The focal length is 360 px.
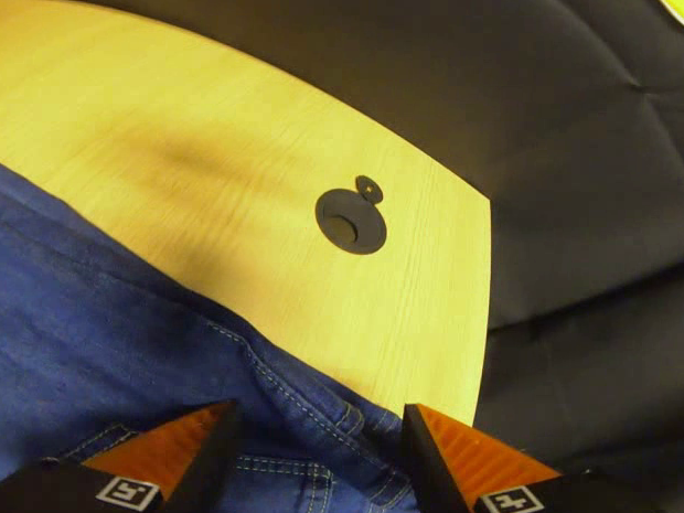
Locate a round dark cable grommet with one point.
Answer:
[351,220]

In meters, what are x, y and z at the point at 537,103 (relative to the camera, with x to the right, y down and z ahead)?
(0.154, -0.135, 0.220)

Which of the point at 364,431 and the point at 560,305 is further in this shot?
the point at 560,305

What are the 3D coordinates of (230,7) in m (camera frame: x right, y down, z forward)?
(-0.100, -0.263, 0.236)

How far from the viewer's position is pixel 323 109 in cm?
30.2

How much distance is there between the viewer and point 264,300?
0.597ft

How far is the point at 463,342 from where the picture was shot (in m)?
0.233

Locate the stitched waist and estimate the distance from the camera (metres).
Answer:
(302,508), 0.122 metres

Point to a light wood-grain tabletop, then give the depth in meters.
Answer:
[236, 188], 0.213 meters

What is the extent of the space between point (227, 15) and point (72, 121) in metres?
0.184

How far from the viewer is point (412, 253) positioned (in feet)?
0.835

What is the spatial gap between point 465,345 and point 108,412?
220 millimetres

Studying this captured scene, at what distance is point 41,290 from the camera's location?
11.8 cm

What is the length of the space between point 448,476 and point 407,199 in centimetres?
24.2

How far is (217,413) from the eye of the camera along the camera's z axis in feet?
0.391

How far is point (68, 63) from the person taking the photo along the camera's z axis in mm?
199

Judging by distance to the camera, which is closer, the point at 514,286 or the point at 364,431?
the point at 364,431

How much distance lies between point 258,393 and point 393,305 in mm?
110

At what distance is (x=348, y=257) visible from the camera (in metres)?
0.224

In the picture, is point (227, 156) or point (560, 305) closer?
point (227, 156)
